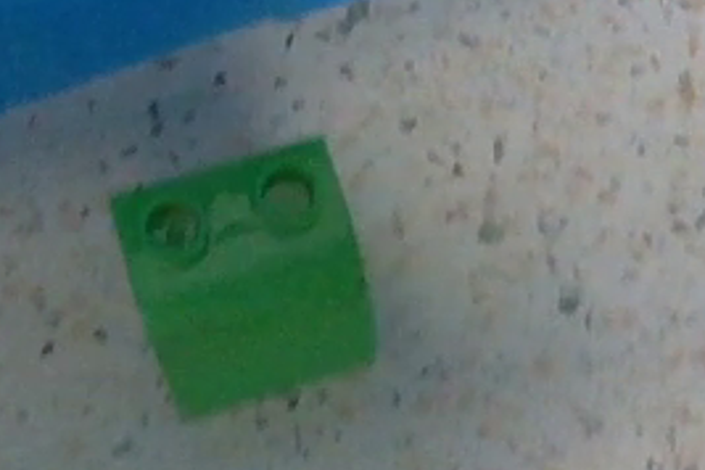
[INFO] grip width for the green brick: 30 mm
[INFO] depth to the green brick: 139 mm
